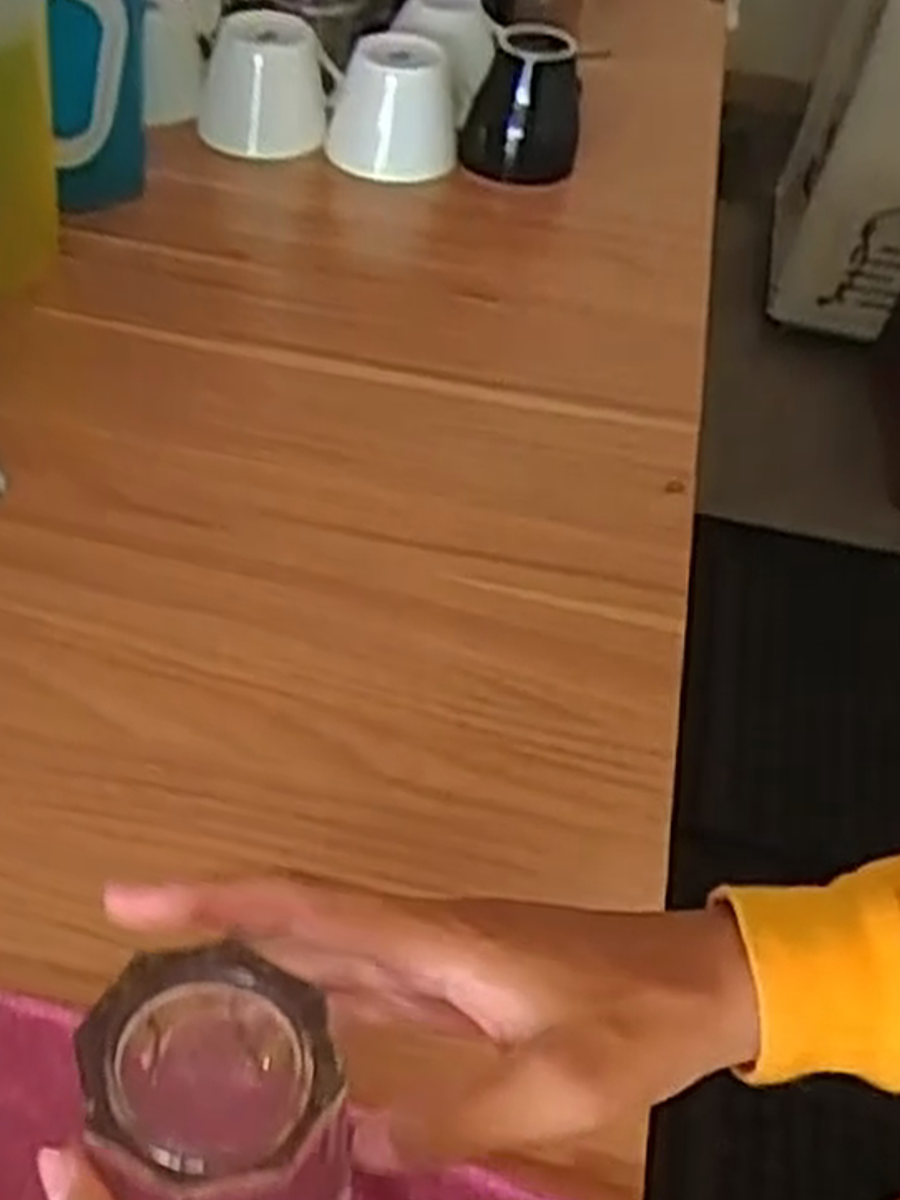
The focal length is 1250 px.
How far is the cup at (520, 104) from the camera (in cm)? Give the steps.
Opposite edges: (523, 24), (523, 186)
Physical size ≈ 11.1 cm
Size in pixels = 186 - 24 = 162 px
Distance = focal length · physical size / size in pixels = 1250 · 11.1 / 162 = 85.6 cm
